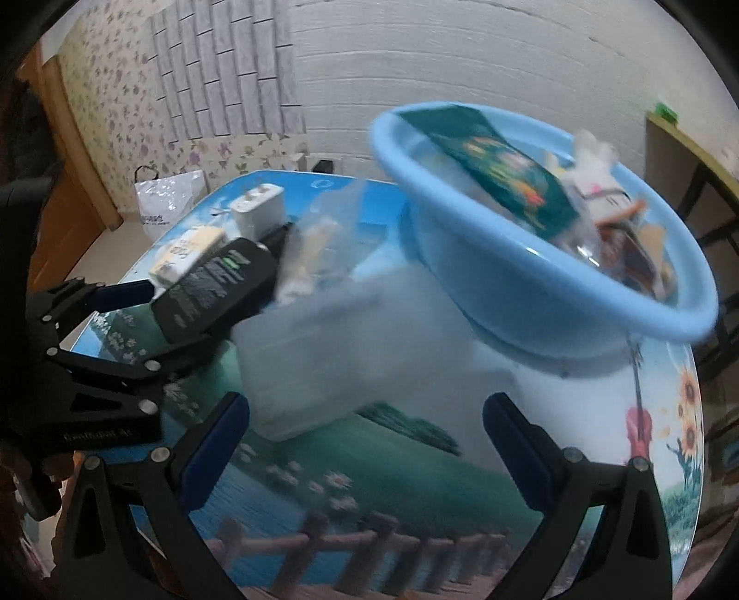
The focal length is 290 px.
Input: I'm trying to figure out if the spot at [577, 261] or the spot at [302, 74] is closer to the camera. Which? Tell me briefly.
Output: Closer: the spot at [577, 261]
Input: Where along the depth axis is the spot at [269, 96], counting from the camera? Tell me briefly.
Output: Looks like 59.8cm.
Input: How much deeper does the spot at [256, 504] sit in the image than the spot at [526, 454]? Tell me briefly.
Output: Estimated 3.7cm.
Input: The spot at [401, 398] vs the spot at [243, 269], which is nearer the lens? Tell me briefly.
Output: The spot at [401, 398] is closer to the camera.
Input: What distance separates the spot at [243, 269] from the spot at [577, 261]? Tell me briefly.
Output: Around 17.4cm, point to point.
